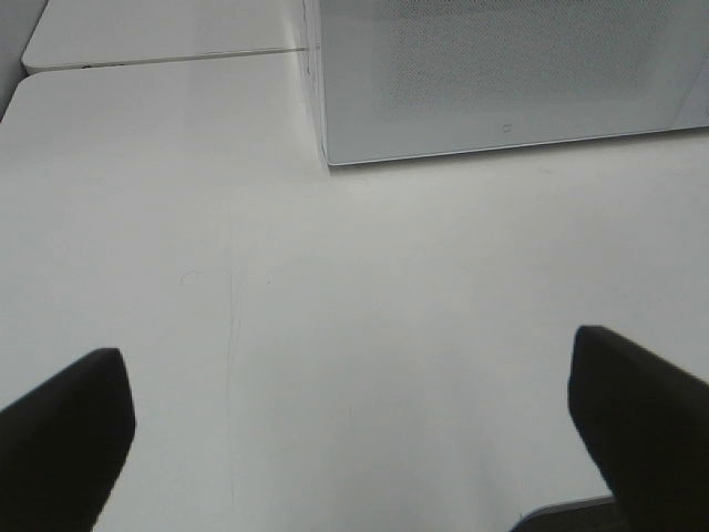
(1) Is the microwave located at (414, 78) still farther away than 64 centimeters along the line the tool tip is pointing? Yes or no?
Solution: No
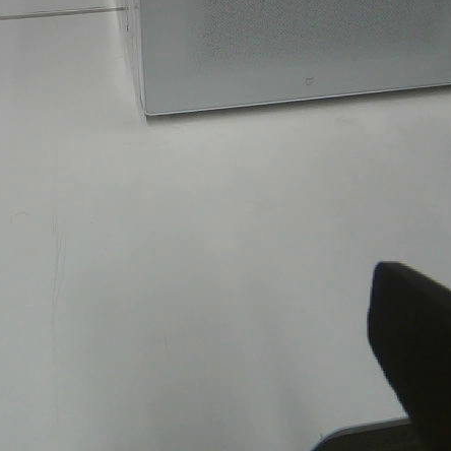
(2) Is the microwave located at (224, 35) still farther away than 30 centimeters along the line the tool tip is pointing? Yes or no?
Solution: Yes
